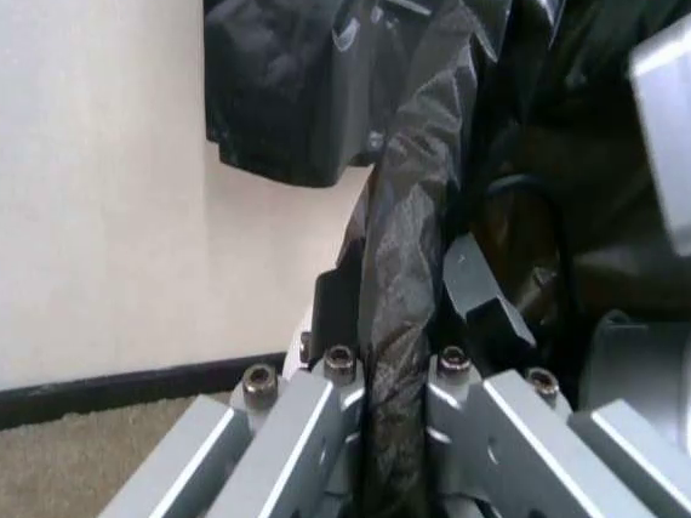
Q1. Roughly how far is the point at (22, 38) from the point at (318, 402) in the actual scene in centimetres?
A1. 43.3 cm.

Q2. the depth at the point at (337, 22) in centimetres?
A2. 33.4 cm.

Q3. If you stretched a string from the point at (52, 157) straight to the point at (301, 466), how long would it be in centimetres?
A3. 46.3 cm.

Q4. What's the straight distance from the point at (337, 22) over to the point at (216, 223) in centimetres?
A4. 26.7 cm.

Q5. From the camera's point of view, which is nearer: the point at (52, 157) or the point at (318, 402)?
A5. The point at (318, 402).

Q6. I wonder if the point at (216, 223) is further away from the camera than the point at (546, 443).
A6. Yes.

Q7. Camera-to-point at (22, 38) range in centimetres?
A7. 35.0 cm.

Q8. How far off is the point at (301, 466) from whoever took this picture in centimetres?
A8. 6.8 cm.

